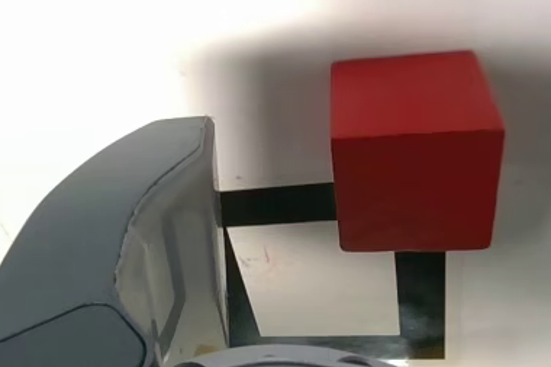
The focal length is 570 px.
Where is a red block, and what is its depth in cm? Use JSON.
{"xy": [416, 122], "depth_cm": 13.1}
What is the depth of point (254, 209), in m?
0.212
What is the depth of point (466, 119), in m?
0.128
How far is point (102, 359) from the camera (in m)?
0.069
